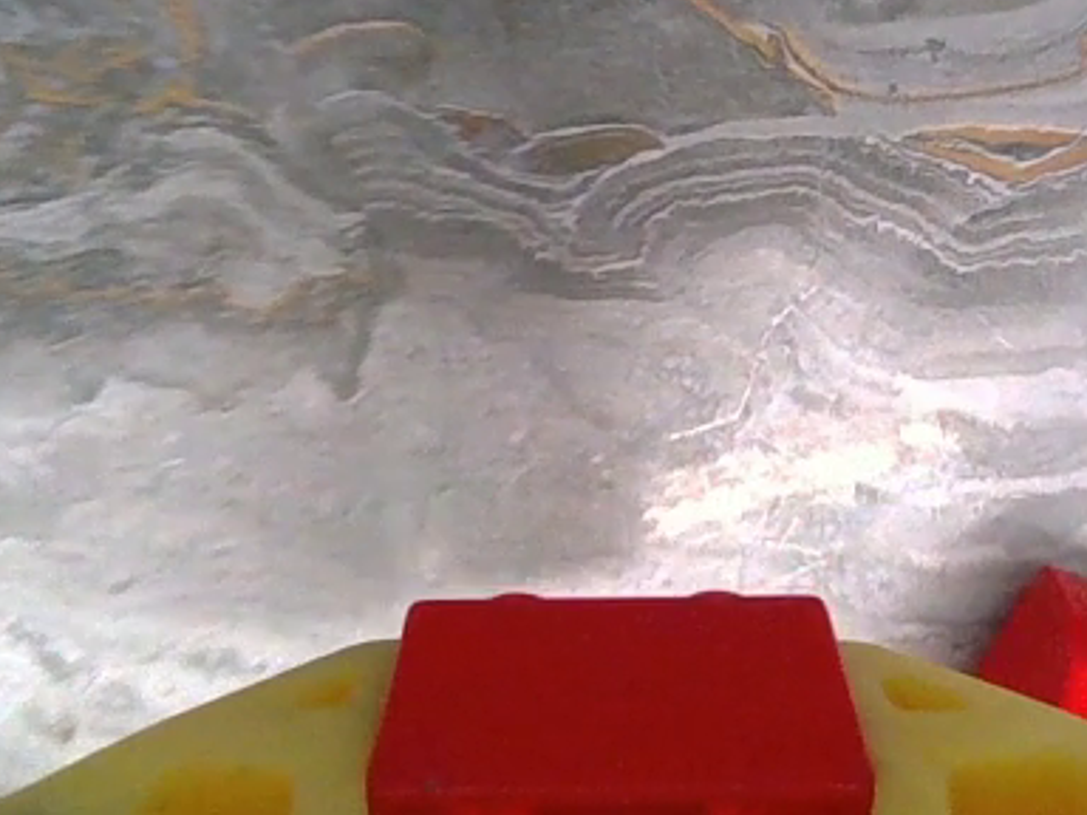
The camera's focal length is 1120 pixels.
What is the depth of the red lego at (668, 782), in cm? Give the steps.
Real size ~ 2.9 cm
Edge pixels: (369, 782), (870, 782)
Size in the image = 870 - 369 = 501 px
Depth = focal length * real size / size in the image = 1120 * 2.9 / 501 = 6.5 cm
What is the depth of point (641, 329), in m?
0.140
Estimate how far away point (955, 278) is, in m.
0.141
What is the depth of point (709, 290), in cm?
13.9
